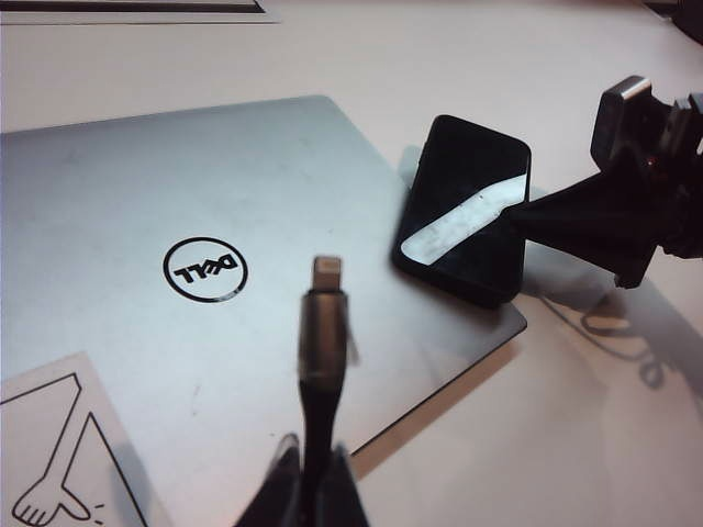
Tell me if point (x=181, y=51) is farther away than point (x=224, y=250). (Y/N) Y
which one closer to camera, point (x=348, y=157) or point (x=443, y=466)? Looking at point (x=348, y=157) and point (x=443, y=466), the camera sits closer to point (x=443, y=466).
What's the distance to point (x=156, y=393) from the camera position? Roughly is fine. From the viewpoint of this photo, point (x=156, y=393) is 20 centimetres away.
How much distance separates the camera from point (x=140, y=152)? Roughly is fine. Point (x=140, y=152) has a depth from the camera of 28 centimetres.
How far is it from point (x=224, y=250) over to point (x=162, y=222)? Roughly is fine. The straight-line distance between point (x=224, y=250) and point (x=162, y=222) is 3 centimetres.
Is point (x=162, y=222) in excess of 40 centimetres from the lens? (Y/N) N
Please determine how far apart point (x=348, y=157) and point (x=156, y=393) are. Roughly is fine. Measured in 3D, the distance from point (x=348, y=157) to point (x=156, y=393) is 21 centimetres.
